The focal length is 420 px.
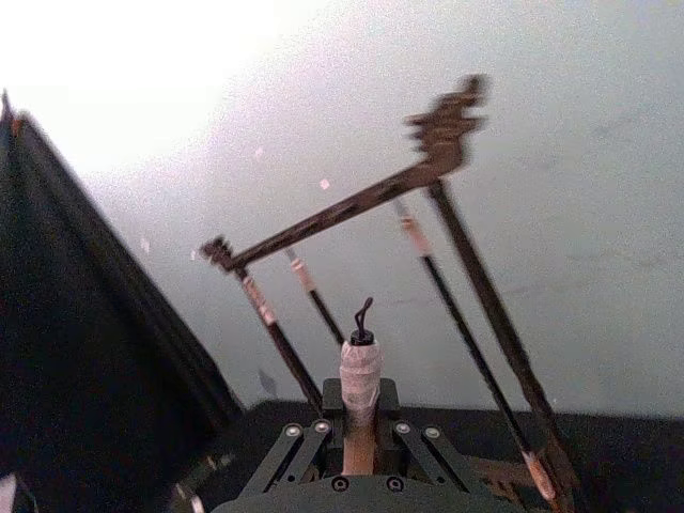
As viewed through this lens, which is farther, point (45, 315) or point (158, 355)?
point (158, 355)

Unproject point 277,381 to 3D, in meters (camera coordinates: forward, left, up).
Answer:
(0.910, 0.135, -0.269)

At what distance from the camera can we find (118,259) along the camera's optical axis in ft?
3.325

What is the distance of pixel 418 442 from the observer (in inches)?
4.94

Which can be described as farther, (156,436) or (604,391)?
(156,436)

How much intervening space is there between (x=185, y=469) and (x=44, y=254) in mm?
596

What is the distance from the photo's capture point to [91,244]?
0.995 metres

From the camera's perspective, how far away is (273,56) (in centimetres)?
48.6

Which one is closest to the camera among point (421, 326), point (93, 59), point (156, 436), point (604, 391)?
point (604, 391)

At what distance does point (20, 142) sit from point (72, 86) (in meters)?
0.274

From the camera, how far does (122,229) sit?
100.8 centimetres

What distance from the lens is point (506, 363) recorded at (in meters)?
0.503

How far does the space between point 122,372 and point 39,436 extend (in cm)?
19.1

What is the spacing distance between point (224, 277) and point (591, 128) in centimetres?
65.7

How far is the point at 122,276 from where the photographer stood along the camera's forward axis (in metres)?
1.009

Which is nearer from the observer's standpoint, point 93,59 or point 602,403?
point 602,403

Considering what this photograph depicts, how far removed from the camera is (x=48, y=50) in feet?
2.621

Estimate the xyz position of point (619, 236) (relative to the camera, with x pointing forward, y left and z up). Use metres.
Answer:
(0.358, -0.240, 0.017)

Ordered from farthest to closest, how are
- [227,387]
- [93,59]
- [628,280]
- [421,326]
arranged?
[227,387] → [93,59] → [421,326] → [628,280]

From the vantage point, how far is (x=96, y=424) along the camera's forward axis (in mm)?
909

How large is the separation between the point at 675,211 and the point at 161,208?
2.632ft

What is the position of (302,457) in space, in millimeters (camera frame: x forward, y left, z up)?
(117, 10, -56)

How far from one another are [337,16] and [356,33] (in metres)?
0.027
